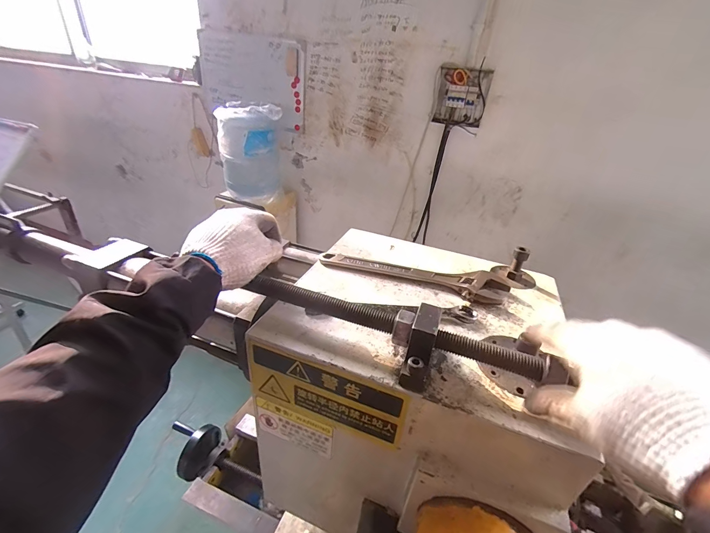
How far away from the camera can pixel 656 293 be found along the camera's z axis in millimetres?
1365

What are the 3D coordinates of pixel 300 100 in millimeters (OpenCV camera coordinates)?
(-266, -812, 1620)

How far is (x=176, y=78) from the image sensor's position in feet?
6.448

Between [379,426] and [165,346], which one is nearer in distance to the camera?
[165,346]

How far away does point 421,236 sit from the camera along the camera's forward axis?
1.662m

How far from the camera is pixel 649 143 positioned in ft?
4.075

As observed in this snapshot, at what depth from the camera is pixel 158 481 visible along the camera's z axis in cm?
142.1

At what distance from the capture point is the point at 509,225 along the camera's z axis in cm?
151.9

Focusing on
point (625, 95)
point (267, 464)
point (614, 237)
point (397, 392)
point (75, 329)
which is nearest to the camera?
point (75, 329)

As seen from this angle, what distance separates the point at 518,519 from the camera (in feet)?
1.072

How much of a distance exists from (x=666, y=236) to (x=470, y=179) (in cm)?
78.7

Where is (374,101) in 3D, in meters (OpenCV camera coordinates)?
(0.093, -0.761, 1.528)

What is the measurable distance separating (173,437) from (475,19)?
7.160 ft

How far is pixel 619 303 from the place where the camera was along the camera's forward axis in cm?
141.3

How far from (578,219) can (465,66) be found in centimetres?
79.1

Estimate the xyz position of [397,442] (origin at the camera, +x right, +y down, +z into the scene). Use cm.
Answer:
(4.9, 20.1, 37.8)

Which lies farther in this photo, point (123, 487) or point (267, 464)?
point (123, 487)

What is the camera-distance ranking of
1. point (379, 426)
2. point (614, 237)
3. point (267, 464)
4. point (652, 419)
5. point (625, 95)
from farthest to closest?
1. point (614, 237)
2. point (625, 95)
3. point (267, 464)
4. point (379, 426)
5. point (652, 419)

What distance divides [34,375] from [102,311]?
0.061m

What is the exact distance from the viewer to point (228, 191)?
164.0 cm

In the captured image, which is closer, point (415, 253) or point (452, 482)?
point (452, 482)

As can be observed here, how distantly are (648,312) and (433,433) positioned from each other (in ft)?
5.084

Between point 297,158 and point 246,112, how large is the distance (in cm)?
37.4
